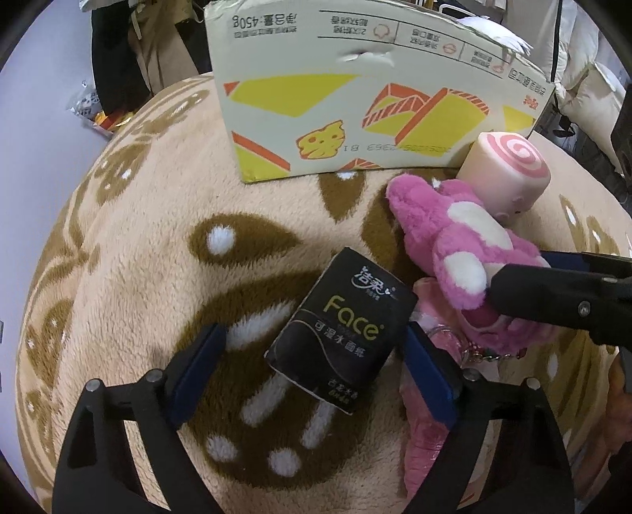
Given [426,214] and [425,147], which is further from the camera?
[425,147]

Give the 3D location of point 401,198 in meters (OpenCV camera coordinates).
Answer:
(0.049, -0.033, 0.126)

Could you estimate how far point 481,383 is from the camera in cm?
6.0

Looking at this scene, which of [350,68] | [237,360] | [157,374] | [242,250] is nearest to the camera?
[157,374]

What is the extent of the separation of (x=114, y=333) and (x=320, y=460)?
13.8cm

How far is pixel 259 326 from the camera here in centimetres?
11.6

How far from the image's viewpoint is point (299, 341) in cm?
9.7

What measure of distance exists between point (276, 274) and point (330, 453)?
0.100m

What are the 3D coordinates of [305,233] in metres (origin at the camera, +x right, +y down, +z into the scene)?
(-0.004, -0.014, 0.136)

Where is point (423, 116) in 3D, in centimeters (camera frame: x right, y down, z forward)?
(6.6, -8.4, 11.7)

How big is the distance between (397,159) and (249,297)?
128 millimetres

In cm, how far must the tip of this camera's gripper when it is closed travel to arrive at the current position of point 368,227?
6.4

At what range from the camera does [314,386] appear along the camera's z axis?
0.091 m

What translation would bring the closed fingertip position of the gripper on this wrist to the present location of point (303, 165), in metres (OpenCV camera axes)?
(-0.005, -0.091, 0.011)

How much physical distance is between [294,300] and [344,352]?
0.128 ft

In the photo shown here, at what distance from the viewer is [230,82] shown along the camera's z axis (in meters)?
0.084

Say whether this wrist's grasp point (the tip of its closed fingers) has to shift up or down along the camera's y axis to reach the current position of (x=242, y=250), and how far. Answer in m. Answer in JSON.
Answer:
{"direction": "up", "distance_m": 0.039}

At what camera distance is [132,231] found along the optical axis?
13.8cm

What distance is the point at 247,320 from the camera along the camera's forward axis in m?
0.117

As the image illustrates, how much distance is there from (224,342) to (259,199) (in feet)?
0.283

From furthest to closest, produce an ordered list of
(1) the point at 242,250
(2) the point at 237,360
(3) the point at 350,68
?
1. (1) the point at 242,250
2. (2) the point at 237,360
3. (3) the point at 350,68

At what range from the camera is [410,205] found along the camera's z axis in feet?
0.396

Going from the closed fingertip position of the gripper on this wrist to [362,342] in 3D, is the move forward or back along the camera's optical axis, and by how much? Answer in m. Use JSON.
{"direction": "back", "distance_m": 0.033}

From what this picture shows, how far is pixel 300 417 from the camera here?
0.334 ft

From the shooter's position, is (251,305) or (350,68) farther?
(251,305)
